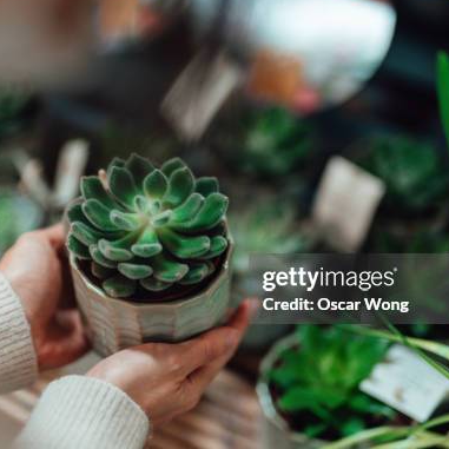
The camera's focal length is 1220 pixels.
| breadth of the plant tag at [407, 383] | 2 inches |
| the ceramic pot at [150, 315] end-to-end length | 3 inches |
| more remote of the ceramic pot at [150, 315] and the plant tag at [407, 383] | the plant tag |
